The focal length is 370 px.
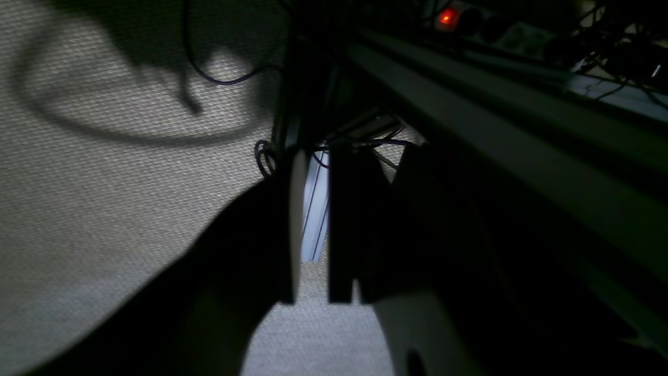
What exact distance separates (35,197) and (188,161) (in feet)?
0.726

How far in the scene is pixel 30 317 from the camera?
23.19 inches

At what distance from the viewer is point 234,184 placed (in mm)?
557

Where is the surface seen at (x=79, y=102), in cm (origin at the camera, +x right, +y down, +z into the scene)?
(-33.1, -11.1, 47.2)

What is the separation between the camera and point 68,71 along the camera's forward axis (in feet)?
1.496

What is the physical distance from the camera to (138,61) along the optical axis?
0.465m

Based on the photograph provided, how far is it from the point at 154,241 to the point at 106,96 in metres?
0.226

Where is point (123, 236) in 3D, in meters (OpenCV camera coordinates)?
(-0.326, 0.075, 0.559)

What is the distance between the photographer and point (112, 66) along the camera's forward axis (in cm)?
46.2

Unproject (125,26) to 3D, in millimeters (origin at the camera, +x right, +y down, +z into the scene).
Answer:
(-254, -196, 447)

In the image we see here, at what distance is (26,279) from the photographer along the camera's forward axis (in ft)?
1.836

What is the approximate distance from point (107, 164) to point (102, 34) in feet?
0.560

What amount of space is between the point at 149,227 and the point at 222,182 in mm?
136

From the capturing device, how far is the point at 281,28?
47.8cm

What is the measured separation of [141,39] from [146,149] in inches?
5.69

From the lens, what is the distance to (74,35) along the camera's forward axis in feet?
1.449

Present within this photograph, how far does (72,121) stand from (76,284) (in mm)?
272

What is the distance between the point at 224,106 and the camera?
0.506 meters
